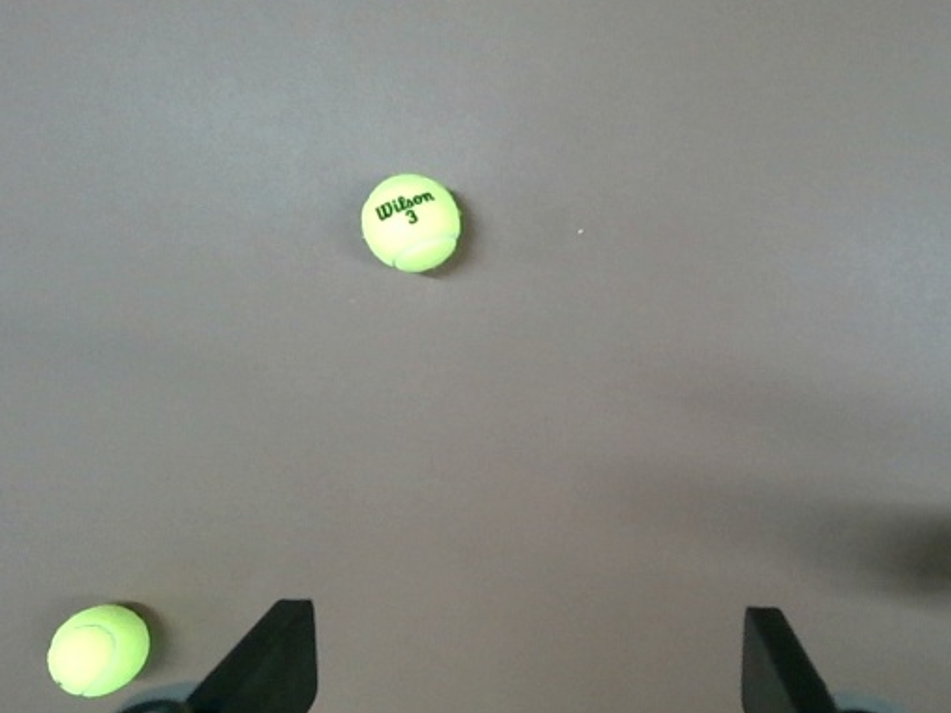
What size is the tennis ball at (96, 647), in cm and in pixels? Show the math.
Physical size ≈ 6.6 cm
Edges: (79, 612), (117, 688)
Apparent size = √((117 − 79)² + (688 − 612)²) = 85 px
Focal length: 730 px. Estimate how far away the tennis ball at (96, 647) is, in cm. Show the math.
Depth = focal length × physical size / apparent size = 730 × 6.6 / 85 = 56.7 cm
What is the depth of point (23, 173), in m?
0.55
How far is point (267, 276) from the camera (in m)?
0.56
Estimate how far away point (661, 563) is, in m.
0.60
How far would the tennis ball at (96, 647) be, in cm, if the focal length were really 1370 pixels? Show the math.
Depth = focal length × physical size / apparent size = 1370 × 6.6 / 85 = 106.4 cm
